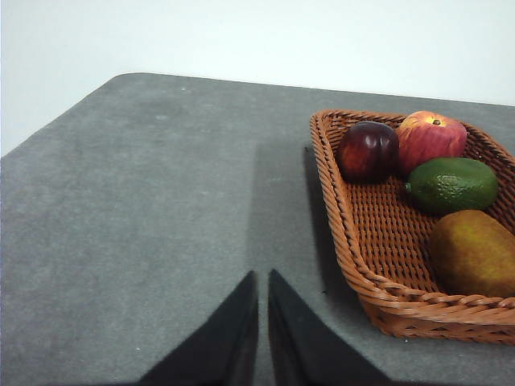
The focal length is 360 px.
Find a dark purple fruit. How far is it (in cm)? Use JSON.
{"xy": [367, 153], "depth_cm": 36.3}
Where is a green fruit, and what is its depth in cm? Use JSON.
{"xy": [444, 185], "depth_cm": 32.6}
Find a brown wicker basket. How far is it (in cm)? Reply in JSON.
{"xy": [380, 232], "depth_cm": 32.4}
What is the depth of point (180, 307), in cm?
25.1
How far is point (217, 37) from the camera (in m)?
0.662
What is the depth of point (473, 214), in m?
0.274
